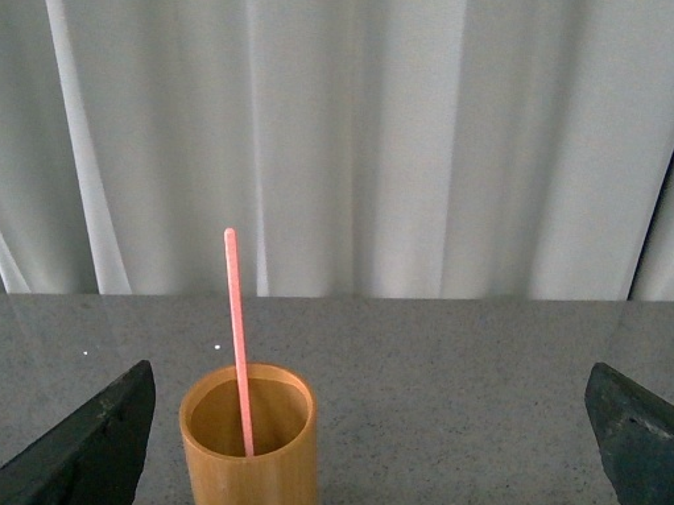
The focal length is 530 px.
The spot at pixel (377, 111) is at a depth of 552 millimetres.
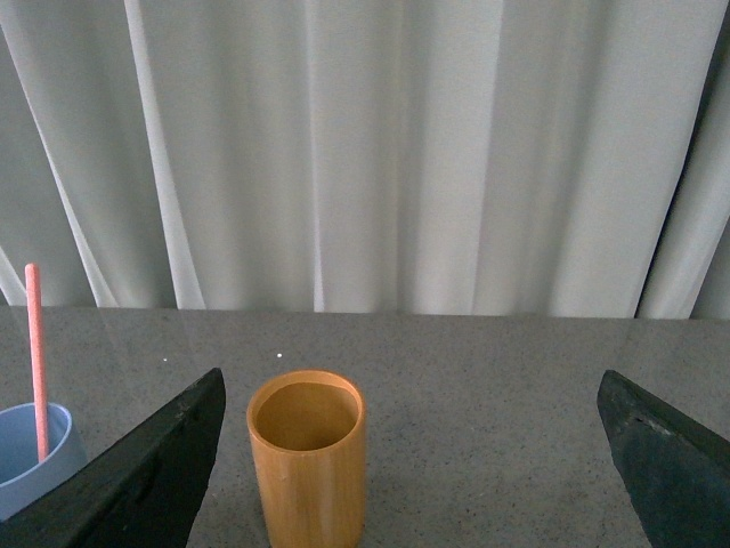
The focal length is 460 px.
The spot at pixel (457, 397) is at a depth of 501 millimetres.
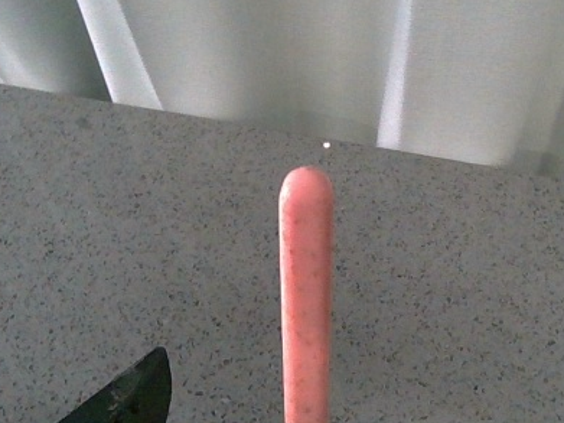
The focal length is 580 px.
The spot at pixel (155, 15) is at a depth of 362 millimetres.
